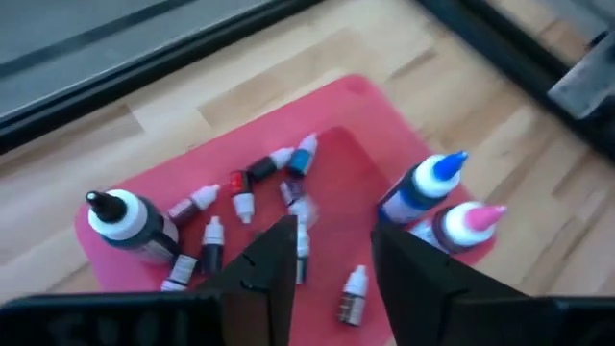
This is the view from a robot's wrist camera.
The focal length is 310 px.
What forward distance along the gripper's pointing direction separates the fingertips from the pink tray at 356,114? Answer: Approx. 279 millimetres
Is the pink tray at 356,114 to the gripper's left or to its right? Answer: Right
